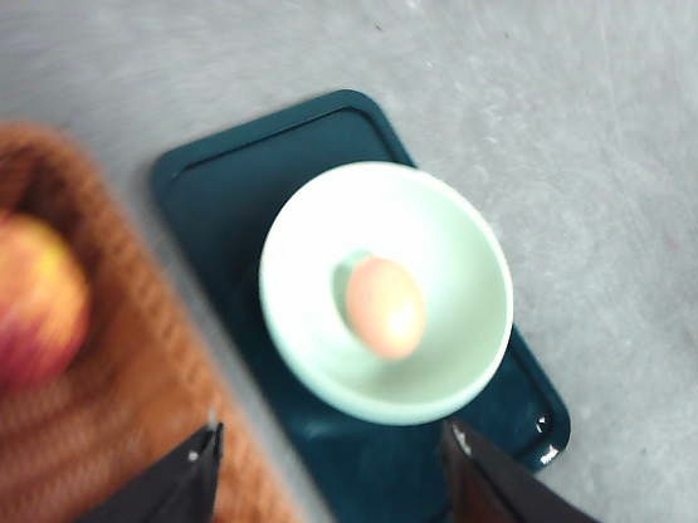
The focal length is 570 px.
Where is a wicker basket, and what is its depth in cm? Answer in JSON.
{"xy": [18, 464], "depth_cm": 26.5}
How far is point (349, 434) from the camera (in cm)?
32.6
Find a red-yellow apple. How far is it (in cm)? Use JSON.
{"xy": [4, 317], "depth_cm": 21.8}
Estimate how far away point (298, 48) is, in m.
0.392
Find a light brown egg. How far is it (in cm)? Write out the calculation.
Location: (385, 296)
Edges: (386, 259), (386, 357)
Size in pixels = 357 - 259 = 98 px
True size ≈ 6.1 cm
Depth = focal length * true size / size in pixels = 570 * 6.1 / 98 = 35.5 cm
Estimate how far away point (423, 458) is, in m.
0.335
